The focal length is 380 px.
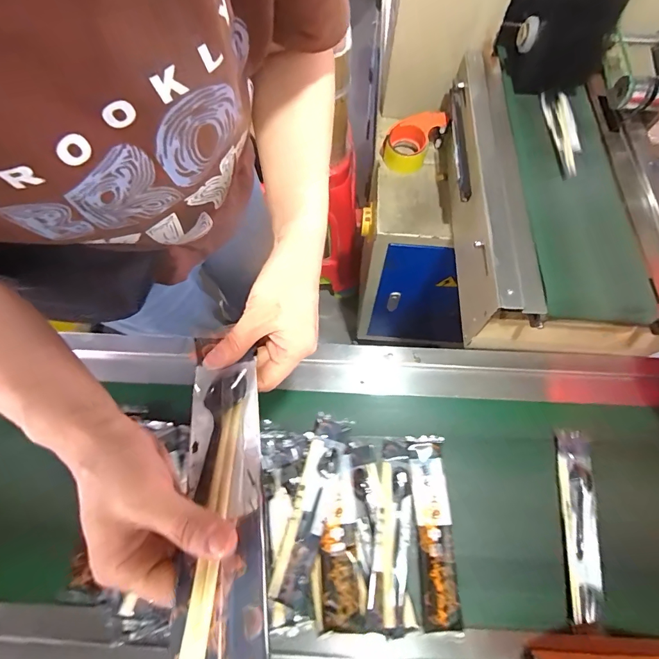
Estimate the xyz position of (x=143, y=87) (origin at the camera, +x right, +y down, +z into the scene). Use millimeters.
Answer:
(-98, -128, 202)

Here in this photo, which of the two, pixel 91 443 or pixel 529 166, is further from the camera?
pixel 529 166

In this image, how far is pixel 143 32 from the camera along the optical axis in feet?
0.60

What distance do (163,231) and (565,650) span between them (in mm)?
653

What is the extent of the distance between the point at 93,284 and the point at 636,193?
0.79m

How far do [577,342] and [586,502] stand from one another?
9.17 inches

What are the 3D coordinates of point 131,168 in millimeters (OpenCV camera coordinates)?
(-120, -97, 231)

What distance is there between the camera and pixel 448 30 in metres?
0.73

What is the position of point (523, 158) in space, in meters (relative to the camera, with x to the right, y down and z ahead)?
(0.326, -0.288, 0.643)

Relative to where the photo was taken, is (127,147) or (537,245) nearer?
(127,147)

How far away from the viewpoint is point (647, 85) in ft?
1.99

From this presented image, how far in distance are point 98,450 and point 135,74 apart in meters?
0.21

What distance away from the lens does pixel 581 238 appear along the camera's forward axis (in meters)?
0.58

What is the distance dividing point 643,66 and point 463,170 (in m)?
0.37

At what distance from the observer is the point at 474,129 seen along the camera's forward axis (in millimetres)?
661

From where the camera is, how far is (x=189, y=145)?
9.71 inches

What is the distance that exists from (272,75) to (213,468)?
301mm

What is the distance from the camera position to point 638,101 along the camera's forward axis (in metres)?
0.62

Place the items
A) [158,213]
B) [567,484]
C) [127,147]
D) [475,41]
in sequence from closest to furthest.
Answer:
[127,147] → [158,213] → [567,484] → [475,41]

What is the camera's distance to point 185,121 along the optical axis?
0.754ft

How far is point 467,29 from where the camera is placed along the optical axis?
0.71 m

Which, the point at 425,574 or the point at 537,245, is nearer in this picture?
the point at 425,574

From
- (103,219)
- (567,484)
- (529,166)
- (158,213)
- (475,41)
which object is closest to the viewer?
(103,219)
